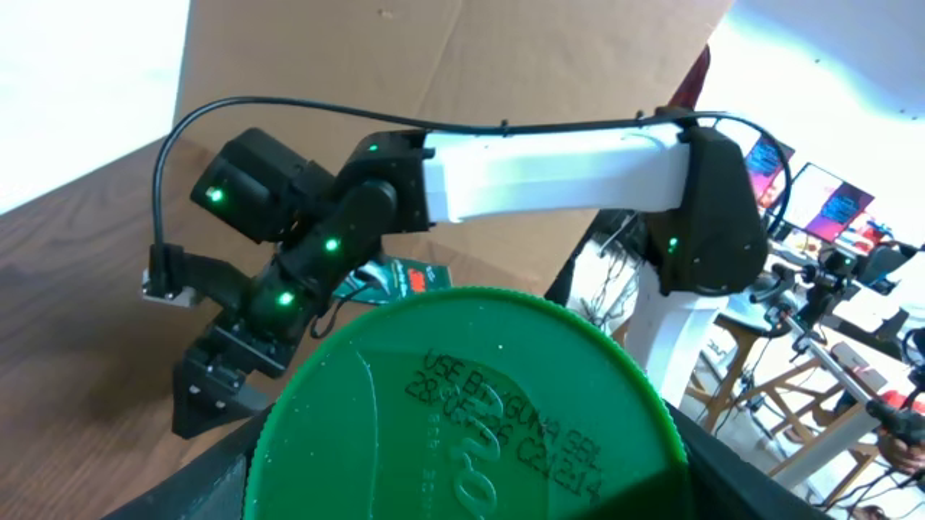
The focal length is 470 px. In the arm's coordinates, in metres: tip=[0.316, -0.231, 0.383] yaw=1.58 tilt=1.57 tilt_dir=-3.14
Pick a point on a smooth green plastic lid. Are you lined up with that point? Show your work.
Smooth green plastic lid: at (463, 419)
Where the gripper would land if it went straight down: (461, 426)
Gap right in the picture ≈ -0.004 m
Gap up in the picture ≈ -0.015 m
Picture right, in the arm's axes = (cos(yaw), sin(yaw)) = (cos(1.58), sin(1.58)) = (-0.009, 1.000)
Picture up, in the arm's axes = (-sin(yaw), cos(yaw)) = (-1.000, -0.009)
Move = gap right × picture right + gap up × picture up = -0.004 × (-0.009, 1.000) + (-0.015) × (-1.000, -0.009) = (0.015, -0.004) m
New position = tip + move = (0.316, -0.231) + (0.015, -0.004) = (0.331, -0.235) m
Distance to move = √(0.015² + (-0.004)²) = 0.016 m
Lined up (within 0.02 m)? 0.016 < 0.02, so yes
